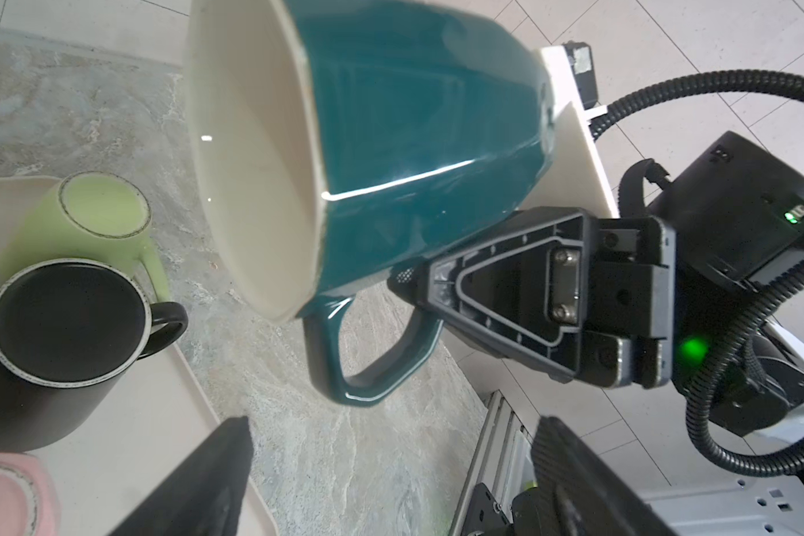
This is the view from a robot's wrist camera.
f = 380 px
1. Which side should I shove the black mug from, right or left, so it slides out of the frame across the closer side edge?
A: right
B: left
A
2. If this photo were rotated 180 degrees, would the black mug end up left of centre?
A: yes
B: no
B
